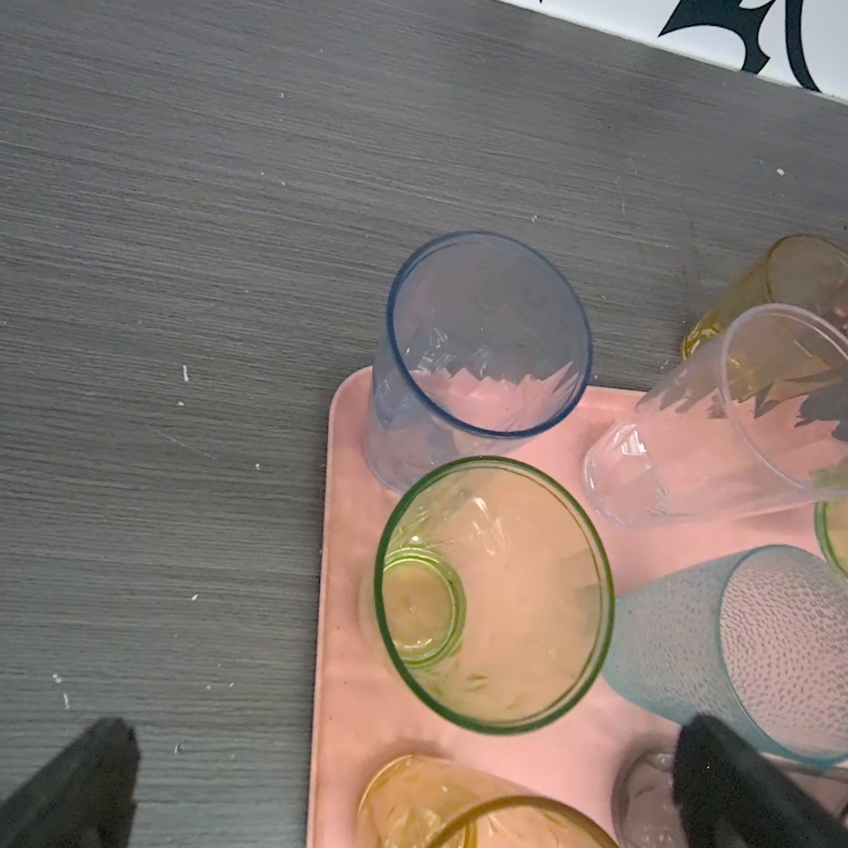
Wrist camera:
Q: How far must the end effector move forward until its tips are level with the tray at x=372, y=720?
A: The tray at x=372, y=720 is 5in ahead.
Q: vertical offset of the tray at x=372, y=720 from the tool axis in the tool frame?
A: It's 7in down.
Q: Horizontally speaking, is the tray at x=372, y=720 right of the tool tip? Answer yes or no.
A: No
